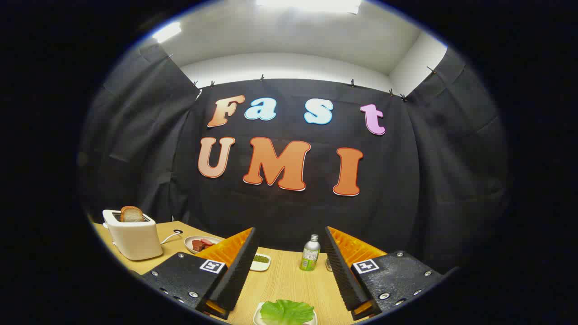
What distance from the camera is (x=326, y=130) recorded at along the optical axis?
0.96 m

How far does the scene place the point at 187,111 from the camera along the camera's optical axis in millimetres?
1126

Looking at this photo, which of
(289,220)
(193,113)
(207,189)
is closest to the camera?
(289,220)

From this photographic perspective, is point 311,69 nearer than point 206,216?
No

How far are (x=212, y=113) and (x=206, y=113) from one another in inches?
2.86

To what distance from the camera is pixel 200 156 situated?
100.5 centimetres

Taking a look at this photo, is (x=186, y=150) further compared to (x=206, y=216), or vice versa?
(x=186, y=150)

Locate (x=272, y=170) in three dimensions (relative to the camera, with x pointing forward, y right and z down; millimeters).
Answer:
(905, -132, 18)

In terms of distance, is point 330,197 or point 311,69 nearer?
point 330,197

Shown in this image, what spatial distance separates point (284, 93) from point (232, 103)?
460 millimetres

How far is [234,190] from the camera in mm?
907

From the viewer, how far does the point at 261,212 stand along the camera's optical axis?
2.795 ft

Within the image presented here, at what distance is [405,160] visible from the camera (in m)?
0.86

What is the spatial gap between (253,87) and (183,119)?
0.79 meters

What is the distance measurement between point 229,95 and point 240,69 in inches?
26.54

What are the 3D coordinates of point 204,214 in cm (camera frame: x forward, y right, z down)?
(90.3, -65.7, 39.2)

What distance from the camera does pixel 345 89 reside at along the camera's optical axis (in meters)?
1.07

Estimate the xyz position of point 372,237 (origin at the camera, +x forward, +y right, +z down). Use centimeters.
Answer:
(74.6, 49.5, 50.3)

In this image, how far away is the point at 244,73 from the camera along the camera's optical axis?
1.33 metres

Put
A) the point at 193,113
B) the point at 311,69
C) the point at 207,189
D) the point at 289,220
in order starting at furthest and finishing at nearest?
the point at 311,69, the point at 193,113, the point at 207,189, the point at 289,220

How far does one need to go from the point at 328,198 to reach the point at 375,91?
1180mm

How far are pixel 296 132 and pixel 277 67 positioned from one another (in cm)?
115.8

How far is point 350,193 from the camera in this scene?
2.738 ft
